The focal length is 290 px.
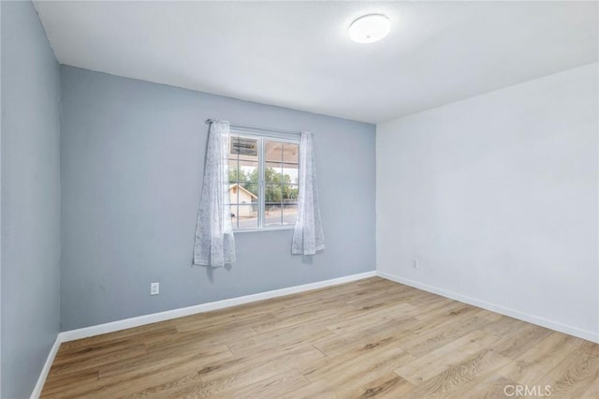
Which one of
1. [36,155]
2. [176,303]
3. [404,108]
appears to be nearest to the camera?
[36,155]

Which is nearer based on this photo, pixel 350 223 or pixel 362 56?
pixel 362 56

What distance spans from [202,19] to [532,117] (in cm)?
315

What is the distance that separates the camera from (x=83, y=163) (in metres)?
2.64

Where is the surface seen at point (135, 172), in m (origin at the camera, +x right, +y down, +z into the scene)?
(-1.61, -0.26, 2.86)

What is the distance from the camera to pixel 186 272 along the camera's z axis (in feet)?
10.2

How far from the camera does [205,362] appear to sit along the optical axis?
7.37 ft

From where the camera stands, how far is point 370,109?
3.86m

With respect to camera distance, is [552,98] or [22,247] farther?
[552,98]

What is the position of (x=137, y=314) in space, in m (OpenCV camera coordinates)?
(-1.59, 1.13, 2.87)

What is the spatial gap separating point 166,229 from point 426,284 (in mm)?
3336

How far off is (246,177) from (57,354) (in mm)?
2334

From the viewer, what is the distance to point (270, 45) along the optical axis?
7.40 ft

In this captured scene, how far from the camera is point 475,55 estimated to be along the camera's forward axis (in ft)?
7.95

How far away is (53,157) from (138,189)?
70 cm

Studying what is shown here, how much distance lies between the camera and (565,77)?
107 inches

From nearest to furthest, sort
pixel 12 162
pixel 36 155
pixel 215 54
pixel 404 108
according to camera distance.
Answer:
pixel 12 162 → pixel 36 155 → pixel 215 54 → pixel 404 108

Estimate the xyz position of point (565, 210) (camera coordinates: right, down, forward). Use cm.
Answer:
(247, 10, 271)

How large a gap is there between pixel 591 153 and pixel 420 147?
1.74 metres

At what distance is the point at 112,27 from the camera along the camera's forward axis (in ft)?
6.72

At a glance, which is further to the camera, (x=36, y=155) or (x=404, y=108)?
(x=404, y=108)

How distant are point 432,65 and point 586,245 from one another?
211 cm

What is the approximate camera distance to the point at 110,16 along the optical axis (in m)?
1.92
